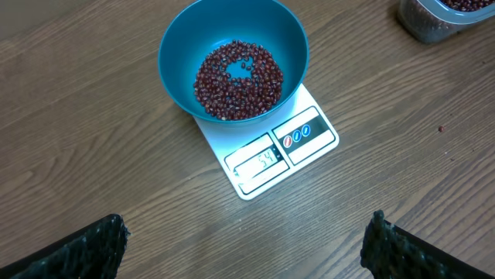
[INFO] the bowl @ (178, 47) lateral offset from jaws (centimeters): 8.5 to the left
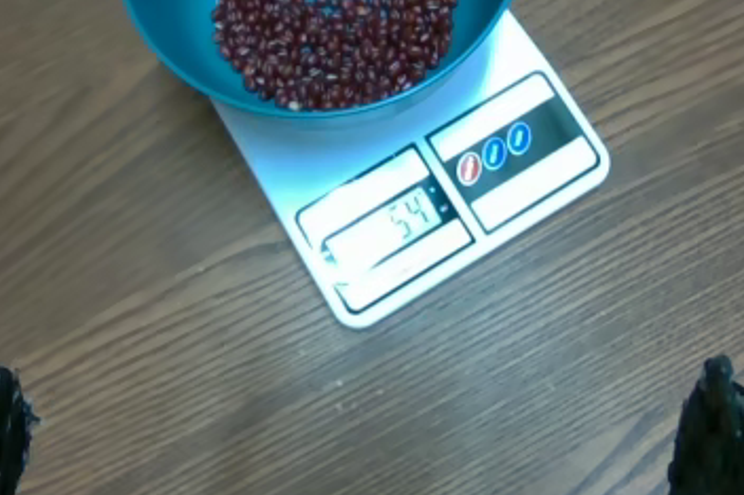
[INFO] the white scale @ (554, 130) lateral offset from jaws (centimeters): 9.4 to the right
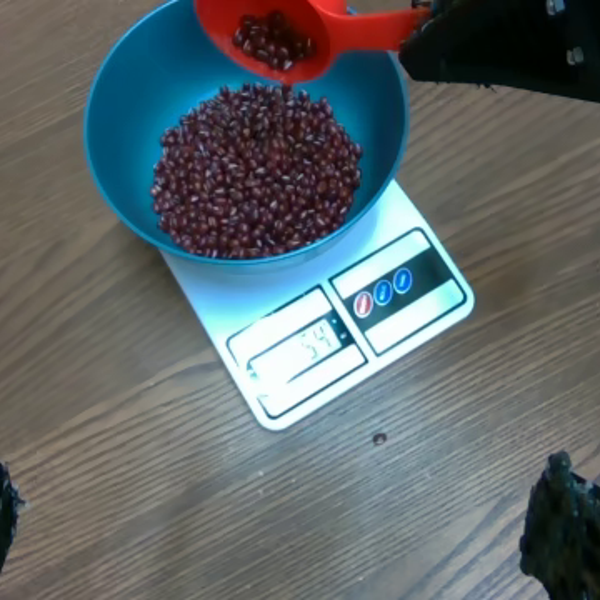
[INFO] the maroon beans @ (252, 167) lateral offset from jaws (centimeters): 1.5 to the left
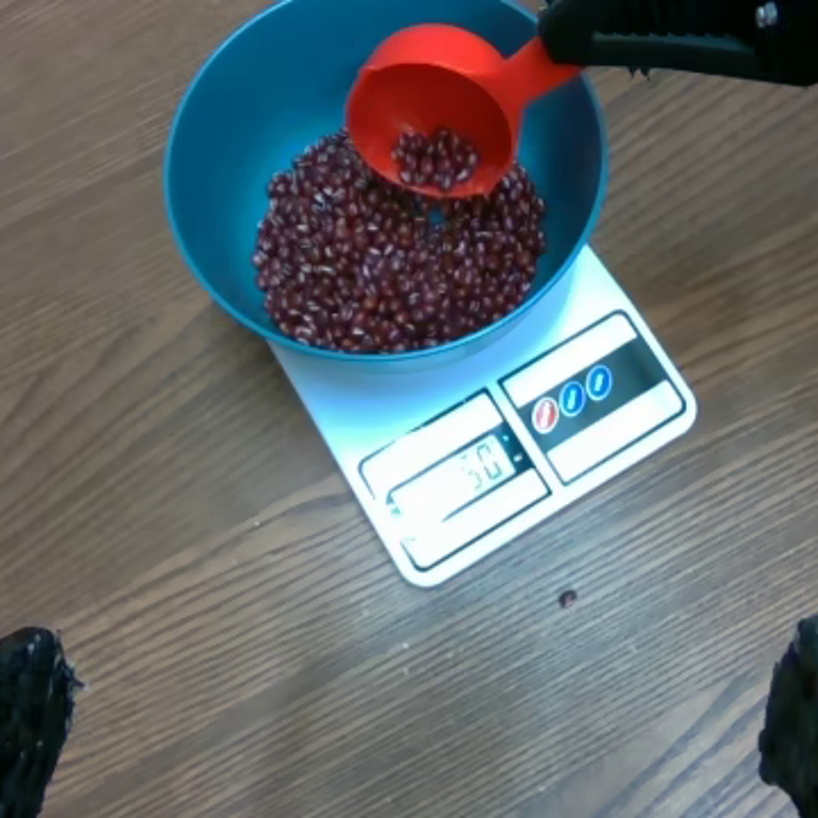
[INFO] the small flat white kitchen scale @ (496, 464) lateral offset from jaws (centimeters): 2.9 to the right
